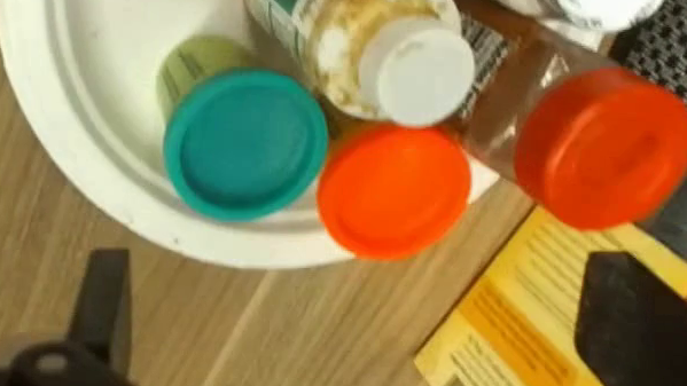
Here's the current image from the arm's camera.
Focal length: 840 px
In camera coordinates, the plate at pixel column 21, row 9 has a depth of 23.9 cm.
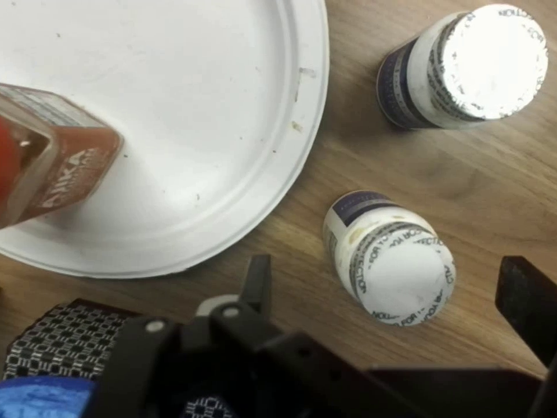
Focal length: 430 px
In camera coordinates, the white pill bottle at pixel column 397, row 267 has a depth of 15.9 cm.
